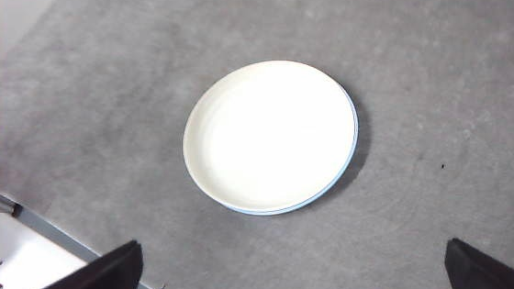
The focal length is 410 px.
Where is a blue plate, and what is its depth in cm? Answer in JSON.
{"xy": [351, 129], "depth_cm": 46.5}
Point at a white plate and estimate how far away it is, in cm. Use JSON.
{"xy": [269, 136], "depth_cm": 50.1}
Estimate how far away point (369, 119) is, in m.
0.487
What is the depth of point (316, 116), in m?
0.492
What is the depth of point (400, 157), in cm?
45.3
